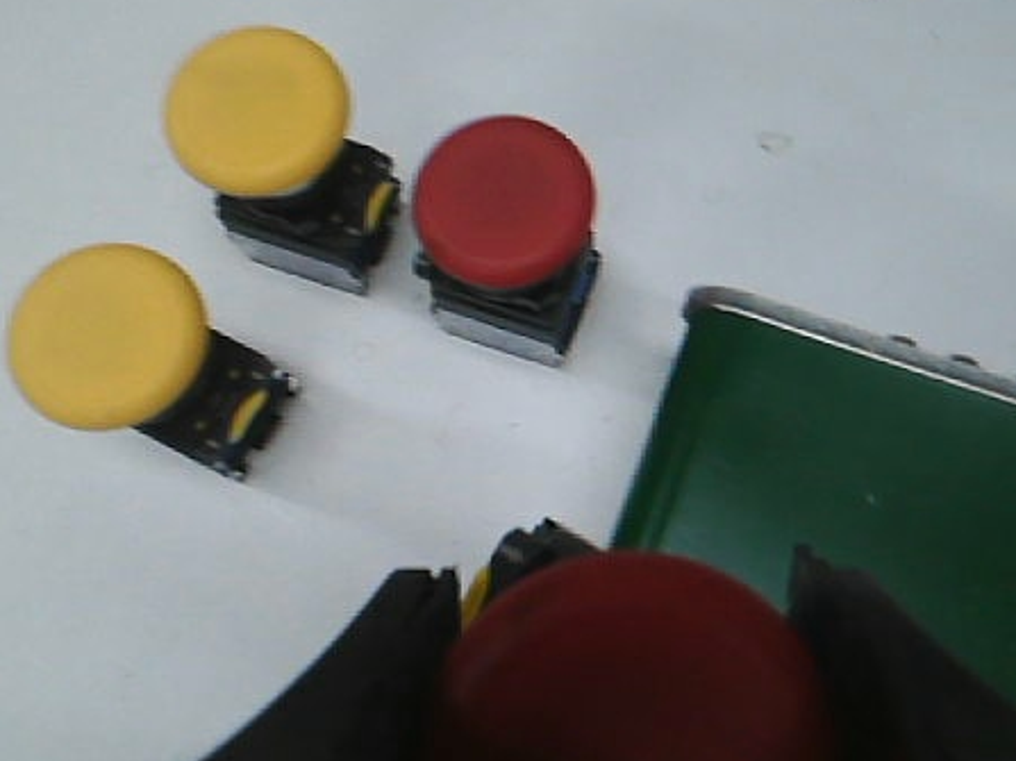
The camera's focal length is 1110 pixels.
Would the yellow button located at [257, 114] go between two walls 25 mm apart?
Nope.
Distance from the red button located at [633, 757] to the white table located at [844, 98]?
256 mm.
